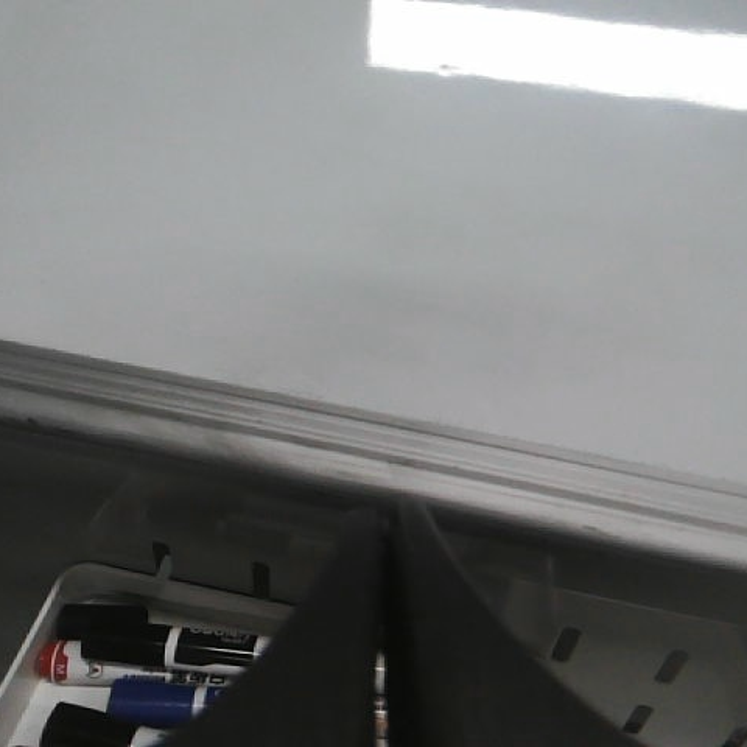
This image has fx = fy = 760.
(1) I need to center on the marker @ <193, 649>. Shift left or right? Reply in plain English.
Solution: With respect to the fingers, the marker @ <193, 649> is located on the left.
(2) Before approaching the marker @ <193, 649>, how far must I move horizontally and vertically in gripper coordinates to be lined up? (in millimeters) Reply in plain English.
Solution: To center the marker @ <193, 649> on the tool axis, the gripper moves 63 millimeters left and 102 millimeters down.
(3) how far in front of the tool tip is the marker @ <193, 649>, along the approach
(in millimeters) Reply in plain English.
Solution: Along where the gripper points, the separation between its tips and the marker @ <193, 649> is 98 millimeters.
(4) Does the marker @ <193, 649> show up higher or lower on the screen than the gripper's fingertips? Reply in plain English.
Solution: The marker @ <193, 649> is lower in the image.
